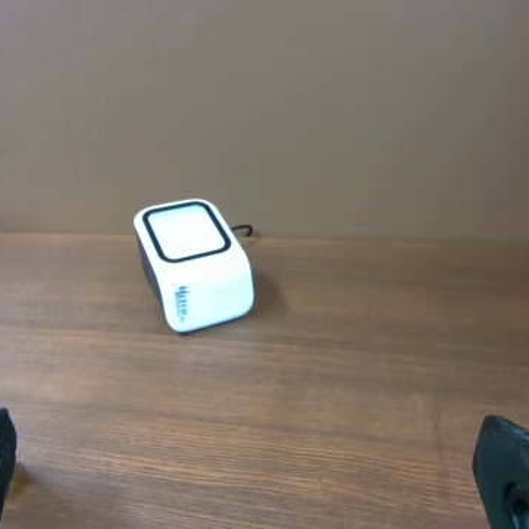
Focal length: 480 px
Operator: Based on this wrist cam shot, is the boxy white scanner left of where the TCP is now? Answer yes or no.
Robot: Yes.
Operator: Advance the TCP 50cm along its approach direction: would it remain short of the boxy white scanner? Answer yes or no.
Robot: No.
